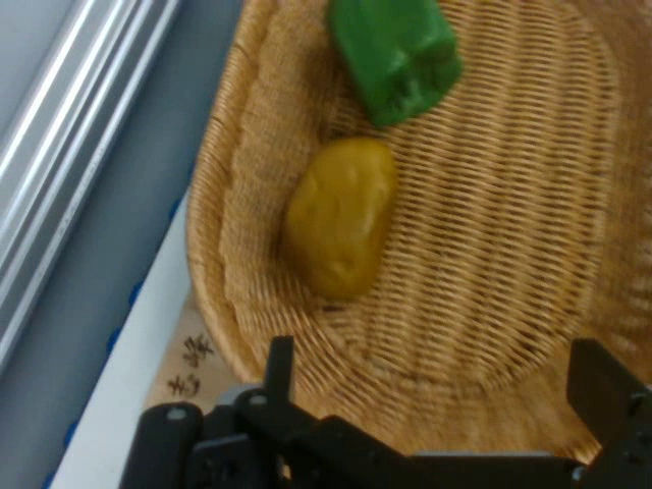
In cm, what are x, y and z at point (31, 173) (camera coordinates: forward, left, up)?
(39.6, 18.8, 4.5)

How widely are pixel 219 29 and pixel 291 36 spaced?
0.093 m

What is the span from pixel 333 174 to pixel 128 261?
0.185 m

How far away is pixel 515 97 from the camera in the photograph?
36.6cm

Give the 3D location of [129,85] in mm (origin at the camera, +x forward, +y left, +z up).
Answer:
(432, 137, 111)

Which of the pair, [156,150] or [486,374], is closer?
[486,374]

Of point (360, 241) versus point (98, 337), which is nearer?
point (360, 241)

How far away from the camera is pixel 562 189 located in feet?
1.140

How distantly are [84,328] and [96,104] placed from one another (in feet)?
0.509

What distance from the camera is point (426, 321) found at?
34.1 centimetres

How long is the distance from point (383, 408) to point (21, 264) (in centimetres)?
25.3

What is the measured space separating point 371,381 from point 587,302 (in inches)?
4.81

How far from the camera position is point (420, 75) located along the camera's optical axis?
351mm

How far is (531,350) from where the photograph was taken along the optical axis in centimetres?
32.9

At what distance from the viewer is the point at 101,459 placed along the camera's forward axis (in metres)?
0.375

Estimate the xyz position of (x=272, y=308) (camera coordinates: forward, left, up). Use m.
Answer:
(0.348, 0.031, -0.036)

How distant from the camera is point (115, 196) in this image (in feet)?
1.462

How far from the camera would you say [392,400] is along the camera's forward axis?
0.331 m

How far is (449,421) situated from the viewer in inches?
12.60

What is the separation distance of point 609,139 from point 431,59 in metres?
0.110
